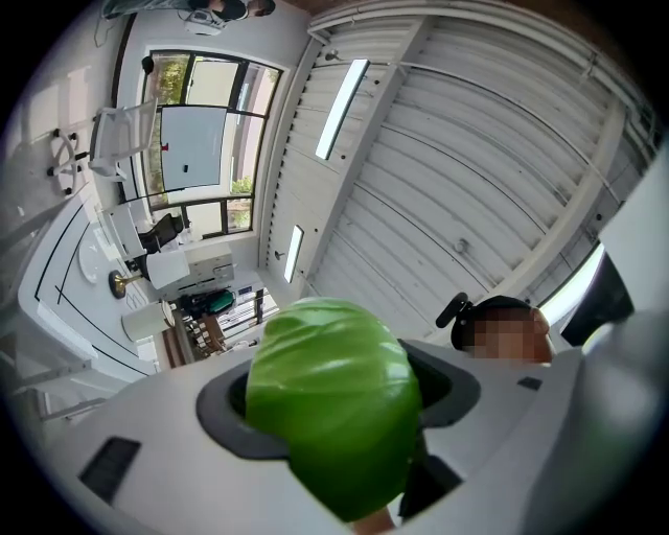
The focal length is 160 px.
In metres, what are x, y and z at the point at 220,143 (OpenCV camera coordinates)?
(-1.693, -1.798, 1.621)

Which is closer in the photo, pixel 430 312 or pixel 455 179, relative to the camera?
pixel 455 179

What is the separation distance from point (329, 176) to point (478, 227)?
6.100ft

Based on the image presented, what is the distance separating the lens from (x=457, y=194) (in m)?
1.119

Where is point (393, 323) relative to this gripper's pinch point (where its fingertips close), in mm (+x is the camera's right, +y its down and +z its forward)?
(743, 692, 1869)

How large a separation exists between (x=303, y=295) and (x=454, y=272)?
2.642m

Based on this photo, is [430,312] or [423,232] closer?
[423,232]

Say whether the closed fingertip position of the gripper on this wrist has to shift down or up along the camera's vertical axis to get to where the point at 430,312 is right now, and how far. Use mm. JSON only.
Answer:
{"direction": "down", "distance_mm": 457}

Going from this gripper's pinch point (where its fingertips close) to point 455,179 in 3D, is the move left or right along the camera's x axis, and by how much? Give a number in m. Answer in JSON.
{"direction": "right", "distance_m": 1.022}

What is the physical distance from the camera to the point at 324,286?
2.785m

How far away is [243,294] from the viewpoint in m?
4.884

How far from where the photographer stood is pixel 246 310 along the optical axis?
20.433 feet

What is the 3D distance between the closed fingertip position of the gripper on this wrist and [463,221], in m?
1.589

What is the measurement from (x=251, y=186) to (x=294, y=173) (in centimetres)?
126.9

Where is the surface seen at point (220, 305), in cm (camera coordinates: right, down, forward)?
(-321.1, 104.7, 370.8)

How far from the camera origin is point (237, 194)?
2959mm

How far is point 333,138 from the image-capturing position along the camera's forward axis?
1.396m

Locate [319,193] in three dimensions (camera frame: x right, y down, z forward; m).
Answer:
(-0.267, -1.110, 2.240)

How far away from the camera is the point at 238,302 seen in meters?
5.541

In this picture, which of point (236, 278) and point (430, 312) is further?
point (236, 278)

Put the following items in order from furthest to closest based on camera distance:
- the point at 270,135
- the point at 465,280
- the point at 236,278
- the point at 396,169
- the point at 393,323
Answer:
1. the point at 236,278
2. the point at 270,135
3. the point at 393,323
4. the point at 396,169
5. the point at 465,280

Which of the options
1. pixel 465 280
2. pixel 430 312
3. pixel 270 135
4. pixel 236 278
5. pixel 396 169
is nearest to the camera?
pixel 465 280

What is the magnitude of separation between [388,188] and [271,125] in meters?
2.555

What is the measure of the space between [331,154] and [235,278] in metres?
4.148

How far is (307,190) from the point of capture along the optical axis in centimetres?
240.1

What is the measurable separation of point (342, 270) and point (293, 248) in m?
0.857

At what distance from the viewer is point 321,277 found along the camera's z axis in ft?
9.091
